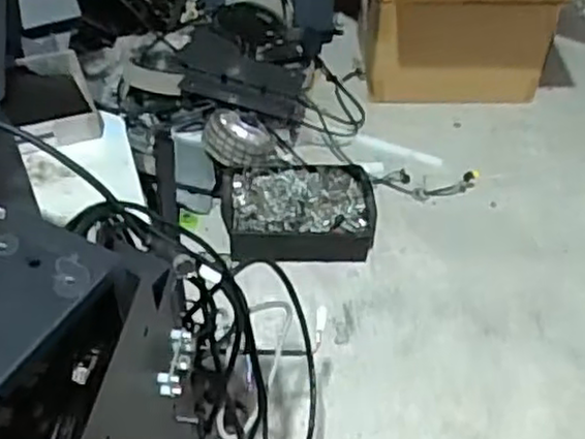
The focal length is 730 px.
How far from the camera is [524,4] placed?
4.448 feet

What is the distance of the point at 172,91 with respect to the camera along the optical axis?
134.7 cm

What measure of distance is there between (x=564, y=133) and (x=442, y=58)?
32.4cm

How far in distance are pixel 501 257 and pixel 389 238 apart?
0.616ft

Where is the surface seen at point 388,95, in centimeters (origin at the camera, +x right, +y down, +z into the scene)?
(19.4, -25.2, 148.8)

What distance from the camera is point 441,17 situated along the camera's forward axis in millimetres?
1367

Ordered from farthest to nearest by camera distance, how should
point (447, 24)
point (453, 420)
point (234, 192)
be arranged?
point (447, 24) → point (234, 192) → point (453, 420)

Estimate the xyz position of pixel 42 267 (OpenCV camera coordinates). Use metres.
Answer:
(-0.142, 0.027, 0.418)

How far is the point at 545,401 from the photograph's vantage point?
3.356 feet

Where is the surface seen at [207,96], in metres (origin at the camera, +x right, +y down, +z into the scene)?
(-0.155, -0.224, 1.336)

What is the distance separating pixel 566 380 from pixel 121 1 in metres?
1.134

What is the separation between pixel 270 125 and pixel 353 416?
0.602 metres

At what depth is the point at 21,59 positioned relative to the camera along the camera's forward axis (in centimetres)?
124.3

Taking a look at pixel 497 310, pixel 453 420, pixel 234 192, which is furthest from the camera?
pixel 234 192

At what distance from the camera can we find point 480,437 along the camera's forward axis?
38.98 inches

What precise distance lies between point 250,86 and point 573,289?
0.650 m

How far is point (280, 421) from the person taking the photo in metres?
1.007

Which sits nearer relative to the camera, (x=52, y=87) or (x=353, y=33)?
(x=52, y=87)

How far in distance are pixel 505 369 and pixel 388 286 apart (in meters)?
0.230

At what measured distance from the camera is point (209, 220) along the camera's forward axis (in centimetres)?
126.3

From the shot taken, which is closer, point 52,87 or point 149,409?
point 149,409

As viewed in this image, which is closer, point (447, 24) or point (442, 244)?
point (442, 244)

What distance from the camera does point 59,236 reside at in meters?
0.438
